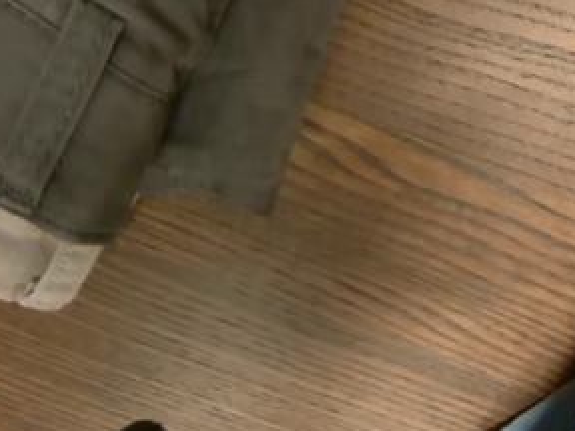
### Farther one, the point at [454, 408] or the point at [52, 224]?
Measured from the camera, the farther of the point at [454, 408] and the point at [52, 224] is the point at [454, 408].

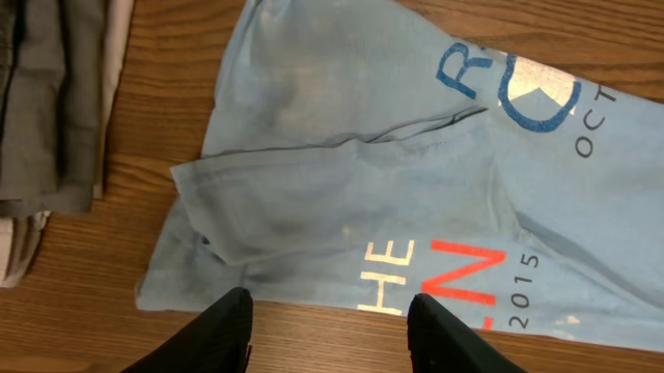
### Farther one, the point at [47, 70] or the point at [188, 302]?
Measured from the camera, the farther of the point at [47, 70] and the point at [188, 302] is the point at [188, 302].

